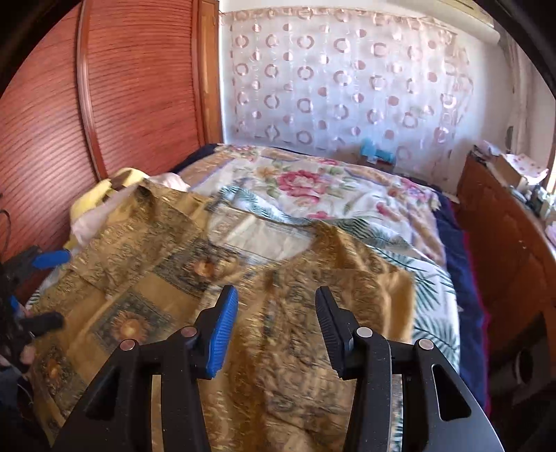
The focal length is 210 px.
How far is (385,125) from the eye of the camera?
4.877ft

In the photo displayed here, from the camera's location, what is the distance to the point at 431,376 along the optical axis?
0.046 metres

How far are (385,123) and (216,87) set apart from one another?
167.5 cm

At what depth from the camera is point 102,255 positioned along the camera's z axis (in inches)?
10.48

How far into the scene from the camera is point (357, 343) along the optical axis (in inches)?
2.83

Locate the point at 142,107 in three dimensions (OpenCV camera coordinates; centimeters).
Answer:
(-61.0, -59.4, 71.0)

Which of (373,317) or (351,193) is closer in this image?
(373,317)

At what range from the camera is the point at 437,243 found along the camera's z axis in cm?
68.6

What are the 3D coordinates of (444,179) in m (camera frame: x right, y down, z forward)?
(1.520, -0.525, 1.467)

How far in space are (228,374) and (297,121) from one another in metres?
2.007

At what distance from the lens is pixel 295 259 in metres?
0.292

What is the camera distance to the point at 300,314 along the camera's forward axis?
229mm

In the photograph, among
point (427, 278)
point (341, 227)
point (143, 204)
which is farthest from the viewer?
point (341, 227)

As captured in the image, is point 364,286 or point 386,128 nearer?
point 364,286

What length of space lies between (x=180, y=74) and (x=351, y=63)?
4.363 ft

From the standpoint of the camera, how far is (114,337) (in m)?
0.190

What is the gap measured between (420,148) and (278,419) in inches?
79.19

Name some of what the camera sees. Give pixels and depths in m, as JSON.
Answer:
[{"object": "shirt", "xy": [243, 313], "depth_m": 0.227}]
